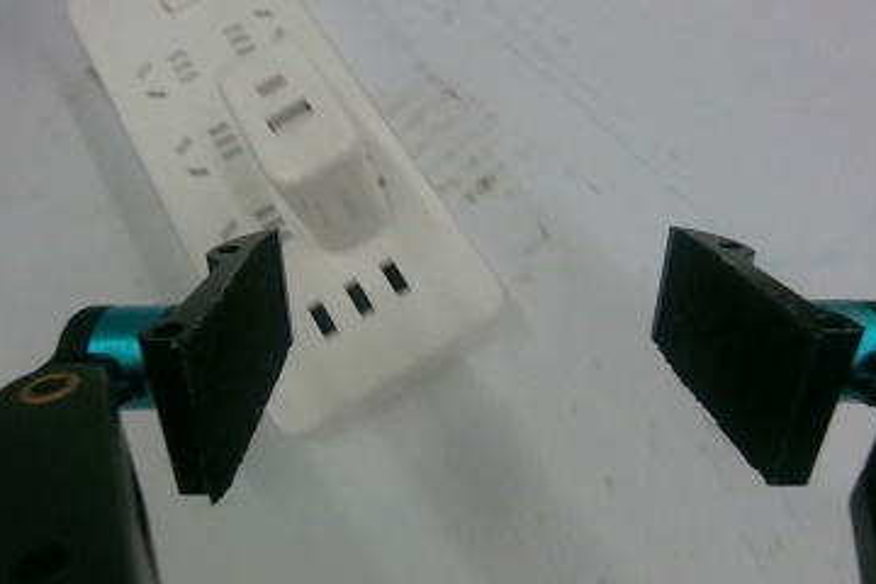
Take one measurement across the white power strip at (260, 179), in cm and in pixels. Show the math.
Physical size ~ 8.4 cm
Endpoints: (176, 223), (380, 118)
Size in pixels = sqrt((380 - 176)**2 + (223 - 118)**2) = 229 px
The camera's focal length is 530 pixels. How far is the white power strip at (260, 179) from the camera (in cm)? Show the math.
Distance from the camera = focal length * physical size / size in pixels = 530 * 8.4 / 229 = 19.4 cm
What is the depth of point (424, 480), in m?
0.186
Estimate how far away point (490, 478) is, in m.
0.185
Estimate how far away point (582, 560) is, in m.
0.176
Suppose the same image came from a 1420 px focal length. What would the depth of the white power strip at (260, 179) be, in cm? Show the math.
Distance from the camera = focal length * physical size / size in pixels = 1420 * 8.4 / 229 = 52.1 cm
